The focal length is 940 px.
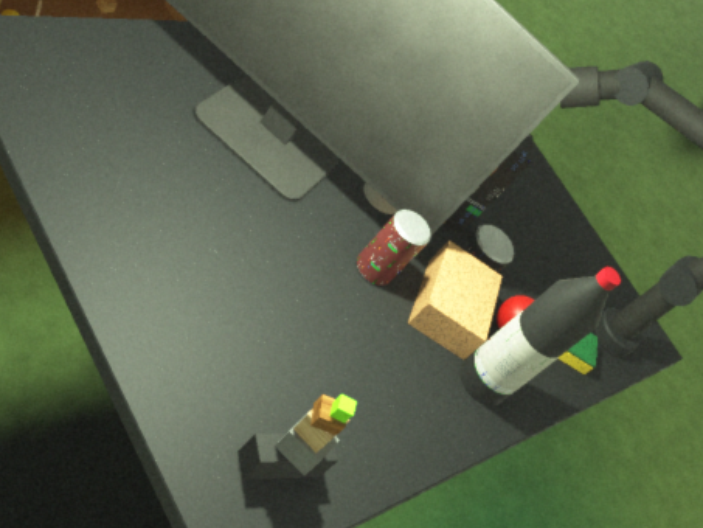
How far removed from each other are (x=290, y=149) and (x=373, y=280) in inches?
10.40

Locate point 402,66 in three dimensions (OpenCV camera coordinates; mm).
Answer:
(75, -290, 1366)

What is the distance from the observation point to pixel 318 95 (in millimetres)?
1462

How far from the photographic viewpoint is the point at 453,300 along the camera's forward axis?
1470mm

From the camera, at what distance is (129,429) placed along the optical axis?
116.0cm

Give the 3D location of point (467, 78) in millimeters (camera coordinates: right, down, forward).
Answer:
(166, -266, 1327)

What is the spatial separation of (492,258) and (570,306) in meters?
0.347

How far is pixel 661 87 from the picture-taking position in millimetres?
1603

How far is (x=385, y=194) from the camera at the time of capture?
149.9 cm

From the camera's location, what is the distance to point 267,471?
1.170 m

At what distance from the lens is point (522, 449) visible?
8.168 ft

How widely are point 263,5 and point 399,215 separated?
0.377 meters

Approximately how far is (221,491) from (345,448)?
7.78 inches

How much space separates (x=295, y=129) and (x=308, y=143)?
6.4cm

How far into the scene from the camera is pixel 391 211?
1605mm

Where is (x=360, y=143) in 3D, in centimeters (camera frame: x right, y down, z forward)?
(1.5, -18.9, 147.1)

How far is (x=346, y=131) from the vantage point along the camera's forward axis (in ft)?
4.827

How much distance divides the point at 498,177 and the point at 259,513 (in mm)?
708
